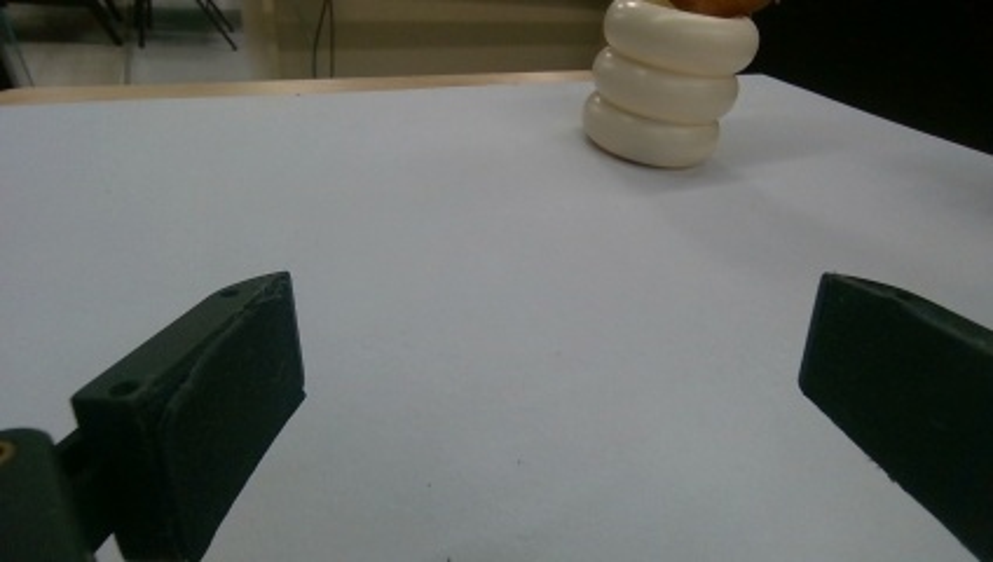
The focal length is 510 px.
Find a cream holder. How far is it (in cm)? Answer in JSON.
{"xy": [678, 52], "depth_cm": 32.1}
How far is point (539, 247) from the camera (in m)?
0.27
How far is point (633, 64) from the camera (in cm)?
34.2
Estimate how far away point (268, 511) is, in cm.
14.0
